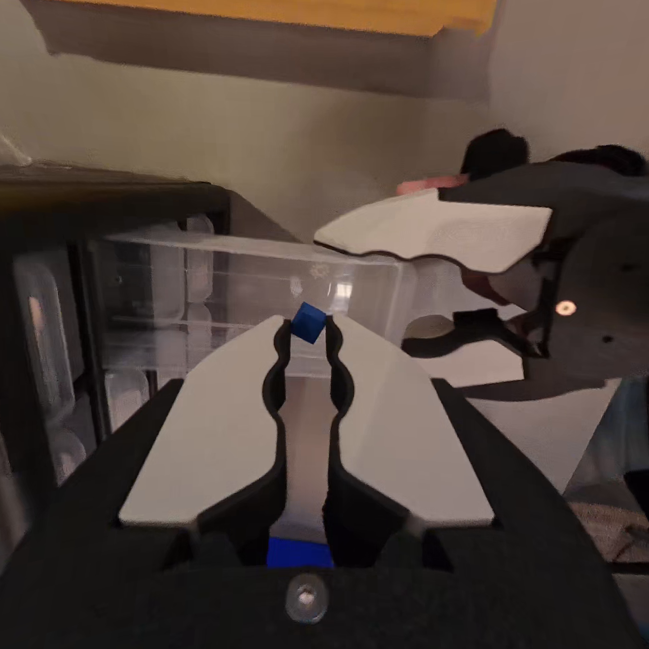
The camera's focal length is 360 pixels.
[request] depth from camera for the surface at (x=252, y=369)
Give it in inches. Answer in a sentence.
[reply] Measured from the camera, the surface at (x=252, y=369) is 4 in away.
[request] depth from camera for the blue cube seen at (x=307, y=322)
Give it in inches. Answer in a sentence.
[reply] Measured from the camera, the blue cube seen at (x=307, y=322) is 5 in away.
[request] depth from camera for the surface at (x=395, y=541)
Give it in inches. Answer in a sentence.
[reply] Measured from the camera, the surface at (x=395, y=541) is 2 in away.
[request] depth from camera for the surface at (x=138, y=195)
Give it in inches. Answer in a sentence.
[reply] Measured from the camera, the surface at (x=138, y=195) is 6 in away.
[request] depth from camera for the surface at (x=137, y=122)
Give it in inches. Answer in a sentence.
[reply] Measured from the camera, the surface at (x=137, y=122) is 10 in away.
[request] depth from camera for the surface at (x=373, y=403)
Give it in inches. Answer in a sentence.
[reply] Measured from the camera, the surface at (x=373, y=403) is 3 in away.
